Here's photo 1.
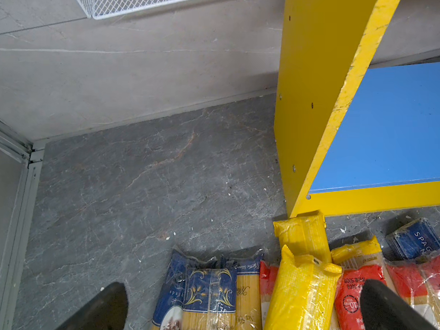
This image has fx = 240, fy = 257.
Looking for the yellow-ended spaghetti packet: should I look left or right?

Right

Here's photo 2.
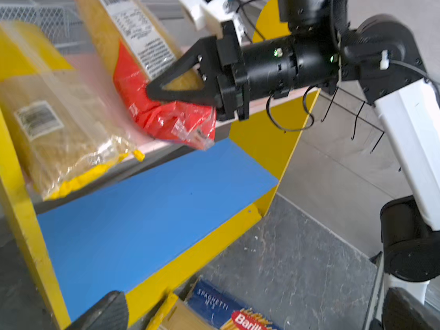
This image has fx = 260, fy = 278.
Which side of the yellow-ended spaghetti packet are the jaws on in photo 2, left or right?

Right

